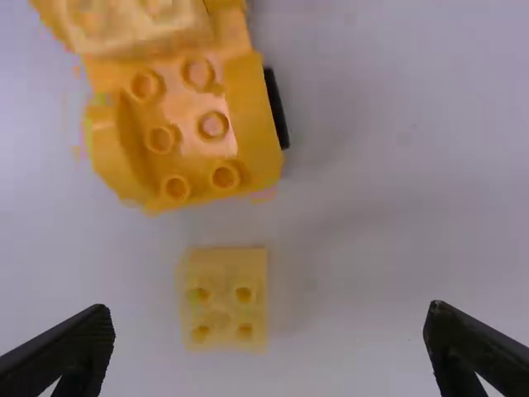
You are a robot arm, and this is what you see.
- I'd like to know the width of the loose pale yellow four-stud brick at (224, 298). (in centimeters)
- 3.3 centimeters
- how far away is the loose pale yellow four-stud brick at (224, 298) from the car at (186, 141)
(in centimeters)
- 5.9 centimeters
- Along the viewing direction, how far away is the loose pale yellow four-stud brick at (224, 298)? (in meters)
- 0.121 meters
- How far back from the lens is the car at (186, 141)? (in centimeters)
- 10.0 centimeters
